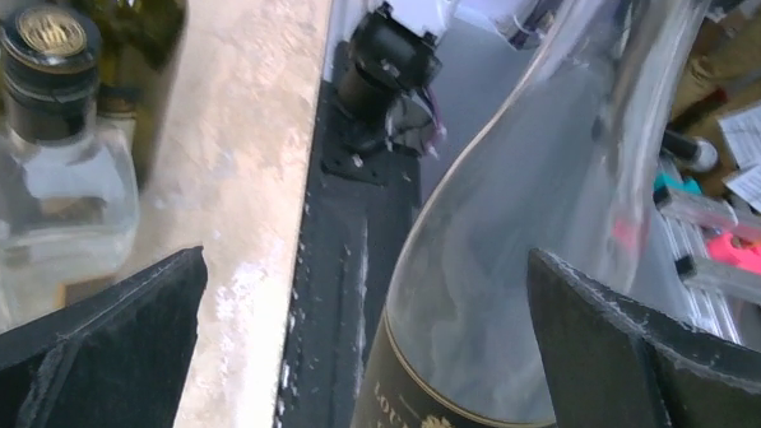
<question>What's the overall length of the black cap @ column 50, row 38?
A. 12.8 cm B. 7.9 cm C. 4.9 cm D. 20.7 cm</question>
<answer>C. 4.9 cm</answer>
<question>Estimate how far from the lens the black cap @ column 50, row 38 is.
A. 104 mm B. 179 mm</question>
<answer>B. 179 mm</answer>
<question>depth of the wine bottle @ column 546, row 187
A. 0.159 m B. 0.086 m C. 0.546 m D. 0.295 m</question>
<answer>A. 0.159 m</answer>
